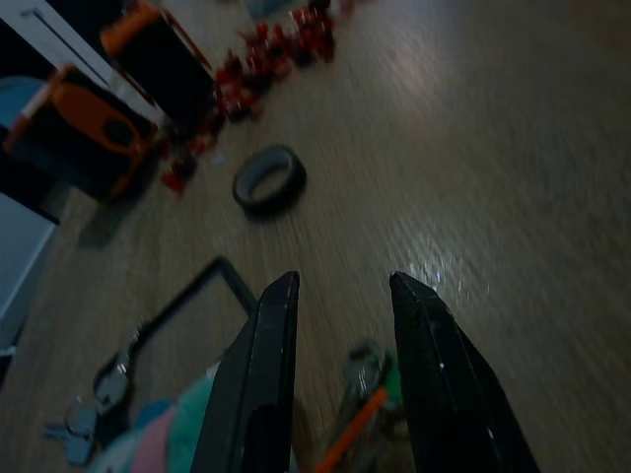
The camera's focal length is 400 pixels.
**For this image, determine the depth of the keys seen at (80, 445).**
about 20.6 cm

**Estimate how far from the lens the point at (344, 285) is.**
about 18.3 cm

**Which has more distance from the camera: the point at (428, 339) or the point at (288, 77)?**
the point at (288, 77)

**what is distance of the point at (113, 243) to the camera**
about 30.7 cm

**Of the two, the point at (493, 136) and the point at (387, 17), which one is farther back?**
the point at (387, 17)

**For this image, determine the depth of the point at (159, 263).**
about 26.4 cm

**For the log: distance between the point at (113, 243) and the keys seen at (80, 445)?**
about 14.9 cm

